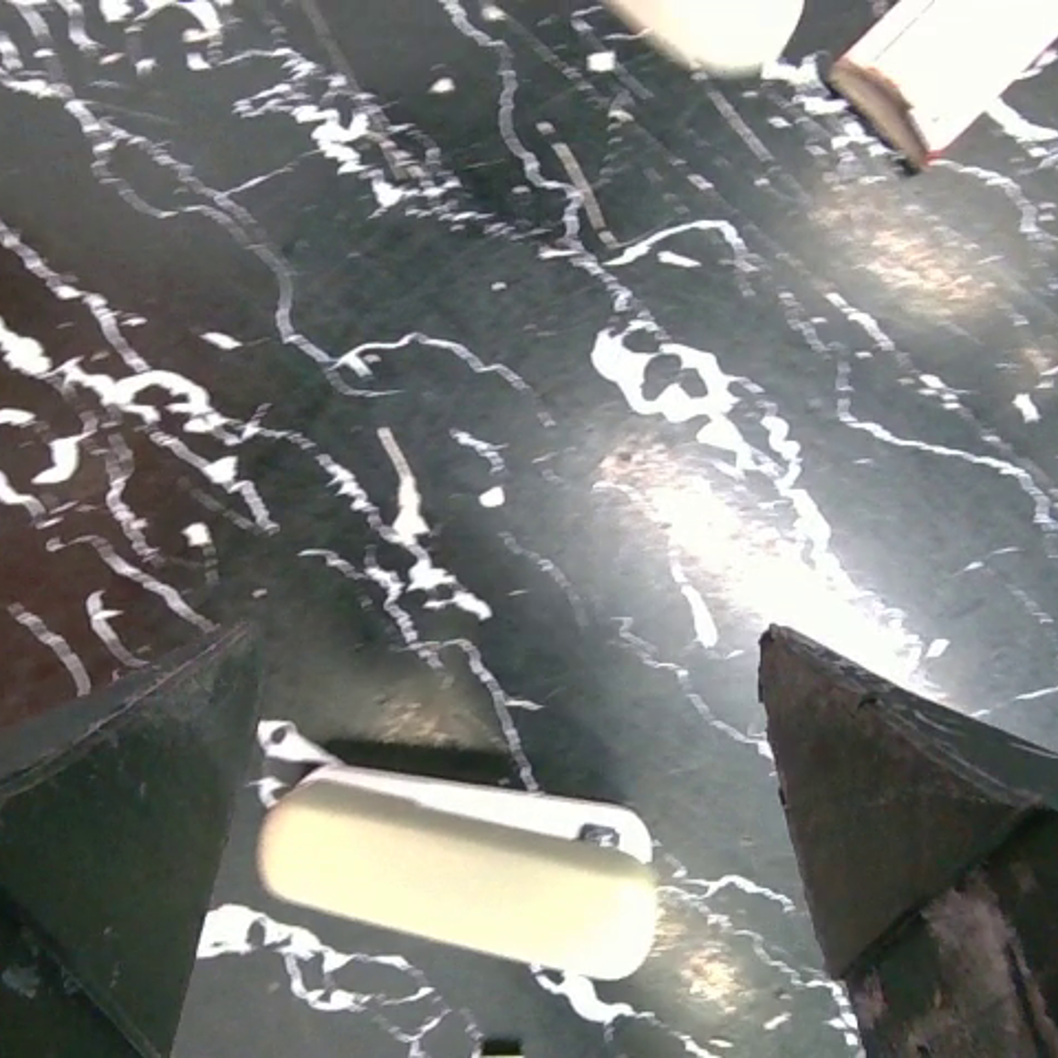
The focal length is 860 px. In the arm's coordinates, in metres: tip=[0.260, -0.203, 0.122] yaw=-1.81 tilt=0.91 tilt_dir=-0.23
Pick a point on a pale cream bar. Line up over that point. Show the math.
Pale cream bar: pixel (459, 869)
Spot straight below the gripper: (512, 615)
Offset right in the image ≈ -0.012 m
Offset up in the image ≈ -0.062 m
Image right, in the arm's axes = (cos(yaw), sin(yaw)) = (cos(-1.81), sin(-1.81)) = (-0.237, -0.972)
Image up, in the arm's axes = (-sin(yaw), cos(yaw)) = (0.972, -0.237)
Move = offset right * image right + offset up * image up = -0.012 * (-0.237, -0.972) + (-0.062) * (0.972, -0.237) = (-0.057, 0.026) m
Goal = tip + move = (0.260, -0.203) + (-0.057, 0.026) = (0.203, -0.177) m
Distance to move = sqrt((-0.057)^2 + 0.026^2) = 0.063 m
Lined up before moving (within 0.02 m)? 0.063 >= 0.02, so no
